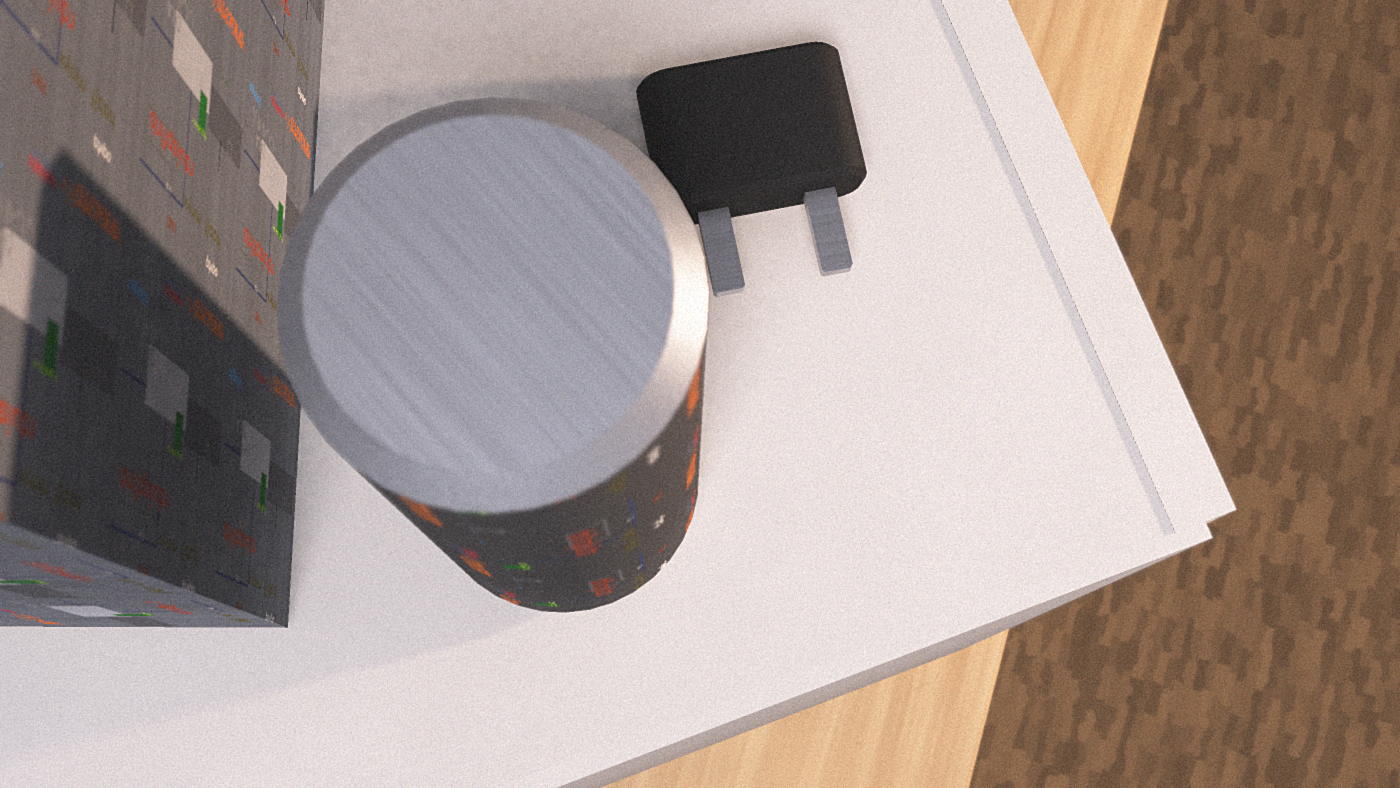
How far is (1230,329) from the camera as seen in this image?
5.062ft

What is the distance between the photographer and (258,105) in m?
0.30

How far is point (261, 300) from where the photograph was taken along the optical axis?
0.30 metres

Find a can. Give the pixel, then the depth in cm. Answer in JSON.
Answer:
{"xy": [508, 343], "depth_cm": 19.8}

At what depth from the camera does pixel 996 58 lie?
35.1cm

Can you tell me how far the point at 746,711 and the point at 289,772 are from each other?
0.290 ft

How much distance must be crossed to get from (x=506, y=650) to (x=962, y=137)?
0.14 m

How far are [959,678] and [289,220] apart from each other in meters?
0.38

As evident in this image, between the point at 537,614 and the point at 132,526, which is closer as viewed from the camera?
the point at 132,526

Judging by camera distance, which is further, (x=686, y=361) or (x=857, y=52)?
(x=857, y=52)

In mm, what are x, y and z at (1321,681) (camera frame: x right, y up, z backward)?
(553, -256, -1471)

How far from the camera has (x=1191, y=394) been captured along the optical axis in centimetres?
152.8

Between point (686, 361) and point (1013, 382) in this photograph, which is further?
point (1013, 382)

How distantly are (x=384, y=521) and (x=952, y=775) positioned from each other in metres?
0.35

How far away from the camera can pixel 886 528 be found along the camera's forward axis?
1.078 feet

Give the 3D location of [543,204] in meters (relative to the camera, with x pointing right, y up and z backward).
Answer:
(-0.019, 0.023, -0.202)

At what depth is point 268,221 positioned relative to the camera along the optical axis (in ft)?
1.00

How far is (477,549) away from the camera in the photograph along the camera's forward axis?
23.5 cm
